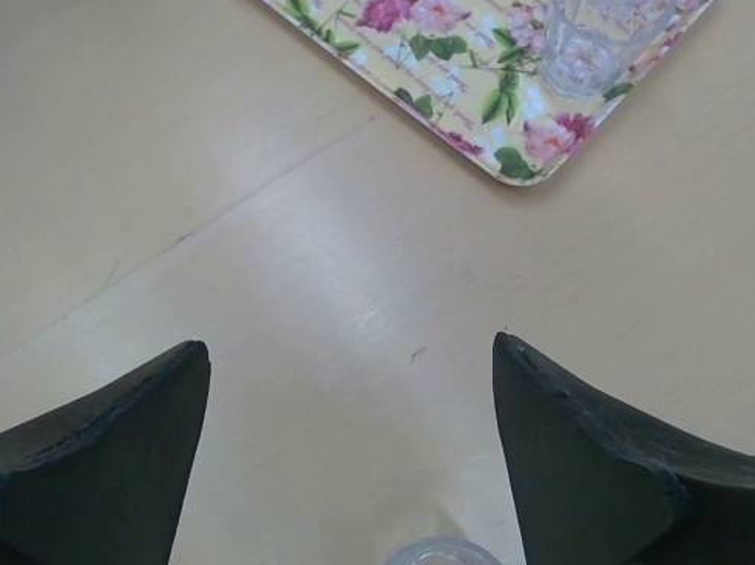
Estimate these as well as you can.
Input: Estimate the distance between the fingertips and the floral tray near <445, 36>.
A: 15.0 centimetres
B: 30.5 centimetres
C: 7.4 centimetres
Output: B: 30.5 centimetres
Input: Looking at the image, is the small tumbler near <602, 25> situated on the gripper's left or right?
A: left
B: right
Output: B: right
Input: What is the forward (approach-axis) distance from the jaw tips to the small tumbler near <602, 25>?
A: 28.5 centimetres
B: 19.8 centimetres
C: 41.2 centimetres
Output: A: 28.5 centimetres
